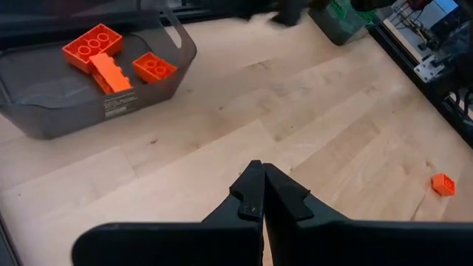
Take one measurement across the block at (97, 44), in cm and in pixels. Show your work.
Physical size ≈ 6.8 cm
Opposite edges: (71, 64), (114, 32)
Apparent size = √((114 - 71)² + (64 - 32)²) = 54 px
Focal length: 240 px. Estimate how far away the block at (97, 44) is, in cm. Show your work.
Depth = focal length · physical size / apparent size = 240 · 6.8 / 54 = 30.2 cm
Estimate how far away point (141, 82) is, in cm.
32.8
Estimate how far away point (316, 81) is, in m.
0.486
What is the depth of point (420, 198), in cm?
45.1
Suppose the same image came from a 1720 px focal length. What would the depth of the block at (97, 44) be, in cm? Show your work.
Depth = focal length · physical size / apparent size = 1720 · 6.8 / 54 = 216.6 cm
